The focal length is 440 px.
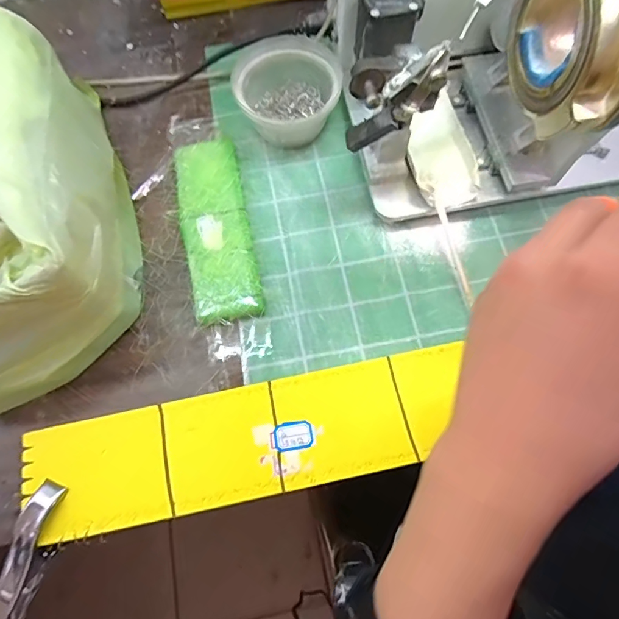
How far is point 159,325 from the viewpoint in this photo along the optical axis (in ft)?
1.219

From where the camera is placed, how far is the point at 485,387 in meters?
0.178

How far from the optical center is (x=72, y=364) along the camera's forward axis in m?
0.340

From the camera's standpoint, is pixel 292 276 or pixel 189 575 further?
pixel 189 575

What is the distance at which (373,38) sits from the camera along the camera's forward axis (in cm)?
36.0

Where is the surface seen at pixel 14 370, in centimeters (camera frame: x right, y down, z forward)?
(-20.4, 4.2, 30.4)

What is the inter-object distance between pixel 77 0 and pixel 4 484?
1.726 ft

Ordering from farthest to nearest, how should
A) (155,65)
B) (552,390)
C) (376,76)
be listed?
(155,65)
(376,76)
(552,390)

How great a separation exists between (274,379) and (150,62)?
0.376m

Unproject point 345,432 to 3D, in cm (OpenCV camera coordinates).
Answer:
(2.7, 9.2, 32.7)

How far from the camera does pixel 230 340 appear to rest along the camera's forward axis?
36.4 centimetres

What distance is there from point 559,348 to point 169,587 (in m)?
0.991

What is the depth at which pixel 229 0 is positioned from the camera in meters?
0.485

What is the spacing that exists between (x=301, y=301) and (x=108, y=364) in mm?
168

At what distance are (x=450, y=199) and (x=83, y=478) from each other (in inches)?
14.35

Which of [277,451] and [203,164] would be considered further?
[203,164]

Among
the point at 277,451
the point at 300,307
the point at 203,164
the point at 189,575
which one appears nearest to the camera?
the point at 277,451

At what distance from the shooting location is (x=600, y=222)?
0.591ft

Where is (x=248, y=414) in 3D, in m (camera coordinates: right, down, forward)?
(-0.046, 0.080, 0.332)

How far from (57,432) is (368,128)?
1.074 ft

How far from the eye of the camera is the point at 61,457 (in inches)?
12.79

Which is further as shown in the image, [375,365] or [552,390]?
[375,365]

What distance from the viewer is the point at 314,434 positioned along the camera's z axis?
32.6 cm
